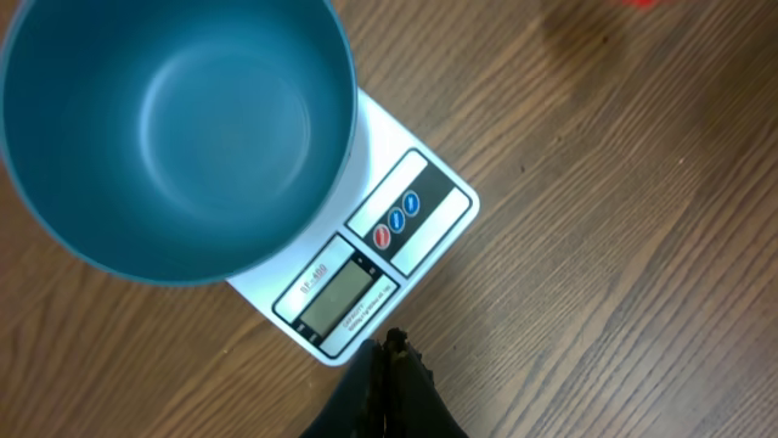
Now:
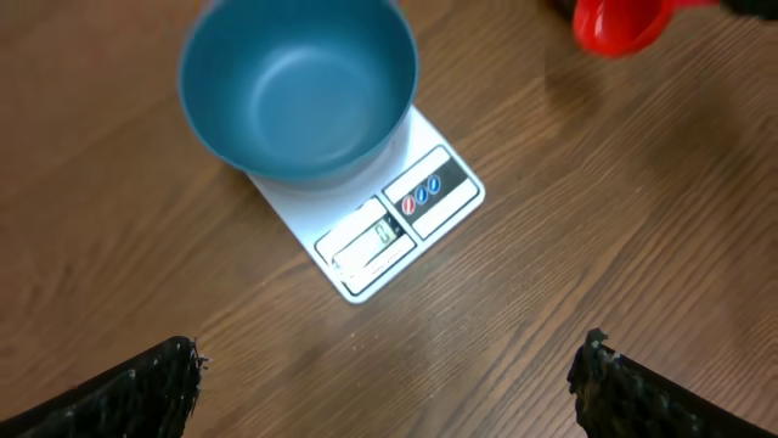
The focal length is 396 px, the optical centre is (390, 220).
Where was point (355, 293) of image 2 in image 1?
[333, 356]
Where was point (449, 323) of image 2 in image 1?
[452, 366]
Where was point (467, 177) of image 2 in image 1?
[454, 185]
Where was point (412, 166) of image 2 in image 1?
[379, 183]
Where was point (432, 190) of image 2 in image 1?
[409, 212]
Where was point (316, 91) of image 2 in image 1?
[230, 102]
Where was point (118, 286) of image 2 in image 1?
[56, 378]
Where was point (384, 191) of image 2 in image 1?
[348, 224]
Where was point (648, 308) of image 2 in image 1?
[695, 314]
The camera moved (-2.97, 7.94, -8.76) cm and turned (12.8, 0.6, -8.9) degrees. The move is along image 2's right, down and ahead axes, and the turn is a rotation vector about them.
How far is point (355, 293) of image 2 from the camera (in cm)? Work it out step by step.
In image 1: (333, 356)
Lens distortion: small
Without the rotation = (333, 356) rotated by (-12.8, -0.6, 8.9) degrees = (292, 452)
Parallax in y = 452 - 293 = 159 px
Pixels from centre = 452 - 220 = 232 px
Depth = (focal length * move down - pixels from centre * move ahead) / parallax = (396 * 7.94 - 232 * (-8.76)) / 159 = (3144.24 - (-2032.32)) / 159 = 5176.56 / 159 = 32.6 cm
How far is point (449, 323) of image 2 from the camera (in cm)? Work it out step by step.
In image 1: (452, 366)
Lens distortion: small
Without the rotation = (452, 366) rotated by (-12.8, -0.6, 8.9) degrees = (421, 486)
Parallax in y = 486 - 323 = 163 px
Pixels from centre = 486 - 220 = 266 px
Depth = (focal length * move down - pixels from centre * move ahead) / parallax = (396 * 7.94 - 266 * (-8.76)) / 163 = (3144.24 - (-2330.16)) / 163 = 5474.4 / 163 = 33.6 cm
